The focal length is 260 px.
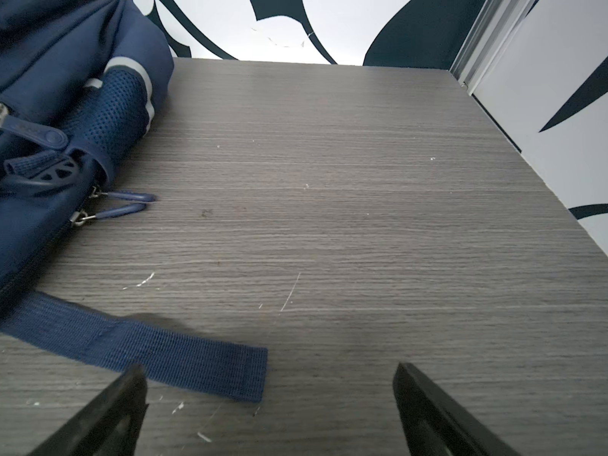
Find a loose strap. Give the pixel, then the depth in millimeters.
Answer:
(161, 355), 128 millimeters

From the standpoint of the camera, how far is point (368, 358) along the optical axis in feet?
0.474

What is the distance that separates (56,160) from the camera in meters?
0.146

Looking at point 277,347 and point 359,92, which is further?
point 359,92

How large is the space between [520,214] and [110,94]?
13.34 inches

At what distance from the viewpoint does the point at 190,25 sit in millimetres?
344

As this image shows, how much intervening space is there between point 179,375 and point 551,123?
432 mm

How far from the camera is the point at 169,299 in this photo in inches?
5.79

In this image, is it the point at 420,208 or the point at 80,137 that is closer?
the point at 80,137

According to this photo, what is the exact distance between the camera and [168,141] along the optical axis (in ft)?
0.766

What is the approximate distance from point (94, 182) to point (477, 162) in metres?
0.341

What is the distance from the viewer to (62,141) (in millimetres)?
150

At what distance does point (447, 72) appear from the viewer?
40.6 centimetres

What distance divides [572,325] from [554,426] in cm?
6.7

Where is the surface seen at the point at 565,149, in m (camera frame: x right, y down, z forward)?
(0.278, -0.079, 0.305)

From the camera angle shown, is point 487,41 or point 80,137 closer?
point 80,137

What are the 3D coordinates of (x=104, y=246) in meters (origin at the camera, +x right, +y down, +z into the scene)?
(-0.137, 0.012, 0.162)

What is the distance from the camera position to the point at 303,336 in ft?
0.480
